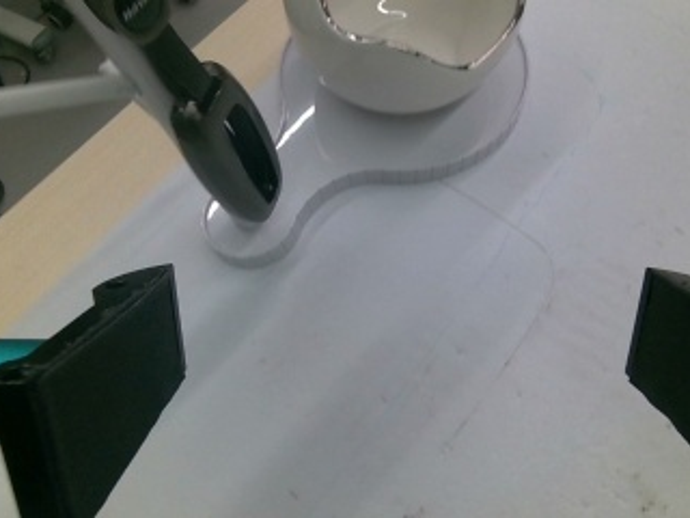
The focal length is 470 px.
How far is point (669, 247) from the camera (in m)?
0.27
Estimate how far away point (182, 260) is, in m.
0.29
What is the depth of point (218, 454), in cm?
24.2
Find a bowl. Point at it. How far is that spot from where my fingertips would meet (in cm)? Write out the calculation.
Where the fingertips would meet: pixel (400, 285), depth ≈ 11.2 cm
Bowl: pixel (404, 55), depth ≈ 22.2 cm
Forward = object depth − fingertip depth = 22.2 − 11.2 = 11.0 cm
Right of the fingertips ≈ 1.2 cm
Down from the fingertips ≈ -10.3 cm
Total distance = √(forward² + right² + down²) = √(11.0² + 1.2² + (-10.3)²) = 15.1 cm
